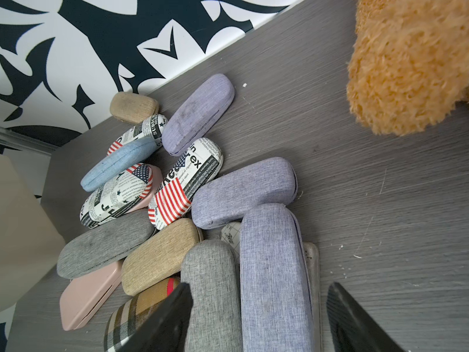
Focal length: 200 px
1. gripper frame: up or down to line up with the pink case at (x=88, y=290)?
down
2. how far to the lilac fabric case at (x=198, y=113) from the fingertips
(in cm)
29.1 centimeters
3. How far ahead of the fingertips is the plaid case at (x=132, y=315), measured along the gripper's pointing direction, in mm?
105 millimeters
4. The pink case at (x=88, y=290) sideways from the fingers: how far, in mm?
left by 302 millimeters
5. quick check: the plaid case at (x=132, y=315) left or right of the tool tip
left
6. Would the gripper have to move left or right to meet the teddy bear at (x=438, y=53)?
right
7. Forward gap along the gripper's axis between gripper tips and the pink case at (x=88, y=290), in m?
0.160 meters
